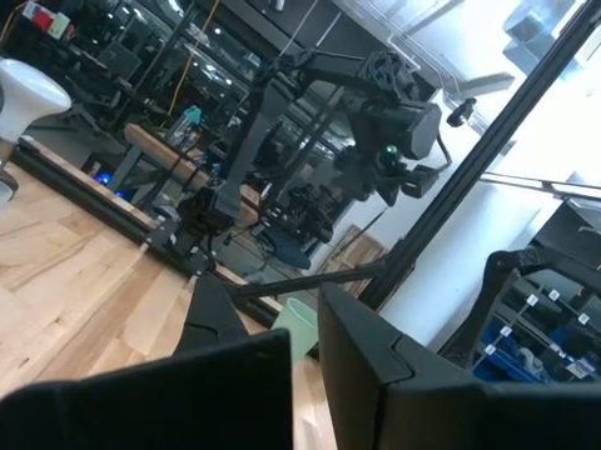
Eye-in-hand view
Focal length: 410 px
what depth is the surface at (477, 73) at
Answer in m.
It's 3.861 meters away.

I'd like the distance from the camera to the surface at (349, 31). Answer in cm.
It's roughly 421.8 centimeters from the lens.

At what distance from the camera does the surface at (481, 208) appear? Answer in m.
3.993 meters from the camera.

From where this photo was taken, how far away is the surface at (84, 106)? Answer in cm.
364.4 centimeters, roughly.

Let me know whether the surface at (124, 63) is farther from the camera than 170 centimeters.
yes

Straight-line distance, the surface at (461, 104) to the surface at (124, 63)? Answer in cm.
The distance is about 318.4 centimeters.

